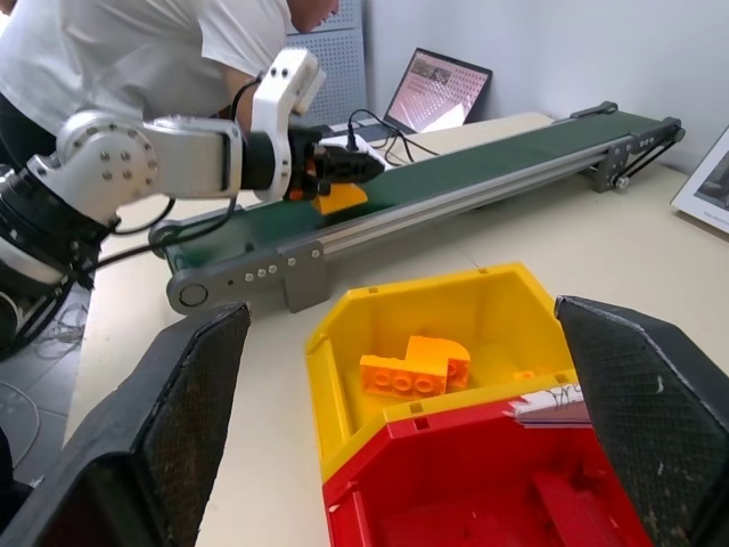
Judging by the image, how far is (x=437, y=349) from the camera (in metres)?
0.354

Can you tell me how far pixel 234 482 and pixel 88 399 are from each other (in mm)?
160

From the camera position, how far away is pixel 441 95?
1.169m

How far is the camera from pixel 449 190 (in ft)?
1.637

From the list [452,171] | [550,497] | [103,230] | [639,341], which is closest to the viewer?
[639,341]

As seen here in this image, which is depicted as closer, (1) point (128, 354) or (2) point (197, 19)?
(1) point (128, 354)

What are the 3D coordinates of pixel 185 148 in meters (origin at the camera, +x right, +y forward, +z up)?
(-0.131, 0.337, 0.093)

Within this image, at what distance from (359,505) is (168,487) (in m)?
0.205

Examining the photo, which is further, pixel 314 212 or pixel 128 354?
pixel 314 212

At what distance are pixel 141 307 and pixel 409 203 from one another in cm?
30.1

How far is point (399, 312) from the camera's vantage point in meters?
0.358

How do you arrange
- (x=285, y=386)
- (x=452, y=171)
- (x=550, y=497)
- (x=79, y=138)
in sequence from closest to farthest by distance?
(x=550, y=497) < (x=79, y=138) < (x=285, y=386) < (x=452, y=171)

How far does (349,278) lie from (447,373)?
181 millimetres

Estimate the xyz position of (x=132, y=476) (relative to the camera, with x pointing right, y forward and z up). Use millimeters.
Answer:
(-29, 57, -26)

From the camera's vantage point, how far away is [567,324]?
100mm

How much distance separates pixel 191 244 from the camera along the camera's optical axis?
431mm

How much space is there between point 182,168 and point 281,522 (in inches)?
10.29

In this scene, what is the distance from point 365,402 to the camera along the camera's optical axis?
0.355 m

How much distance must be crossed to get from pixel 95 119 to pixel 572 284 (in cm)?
44.8

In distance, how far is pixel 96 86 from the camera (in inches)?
32.59

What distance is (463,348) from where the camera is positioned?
355 mm

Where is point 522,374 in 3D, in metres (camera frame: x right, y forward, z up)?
(0.125, 0.340, -0.079)

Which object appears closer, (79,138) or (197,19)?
(79,138)
